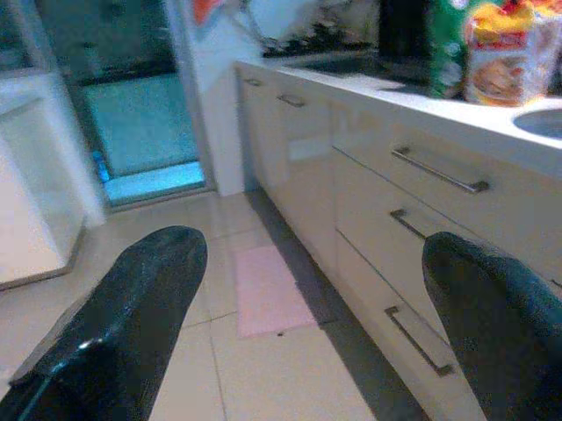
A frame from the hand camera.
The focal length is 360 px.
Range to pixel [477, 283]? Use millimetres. 77 millimetres.
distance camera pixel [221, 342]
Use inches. 43.5 inches.
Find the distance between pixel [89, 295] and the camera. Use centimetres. 6.5 centimetres.
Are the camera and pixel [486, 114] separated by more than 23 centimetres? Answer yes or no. Yes.
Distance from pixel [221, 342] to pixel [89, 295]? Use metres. 1.122 metres.
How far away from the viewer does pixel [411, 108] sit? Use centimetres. 58.2 centimetres.
